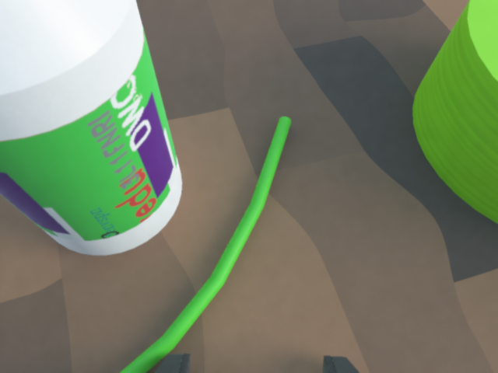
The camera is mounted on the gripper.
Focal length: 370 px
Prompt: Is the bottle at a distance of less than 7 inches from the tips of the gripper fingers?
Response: yes

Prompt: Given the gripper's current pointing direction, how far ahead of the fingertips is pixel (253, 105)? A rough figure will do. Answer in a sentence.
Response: The forward distance from the fingertips along the gripper's axis to pixel (253, 105) is 3 inches.

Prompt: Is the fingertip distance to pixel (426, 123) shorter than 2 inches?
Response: no

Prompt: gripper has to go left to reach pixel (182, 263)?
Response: yes

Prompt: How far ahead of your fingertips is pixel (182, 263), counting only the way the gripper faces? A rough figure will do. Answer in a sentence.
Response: Ignoring sideways offset, pixel (182, 263) is ahead of the fingertips along the tool axis by 1 inch.

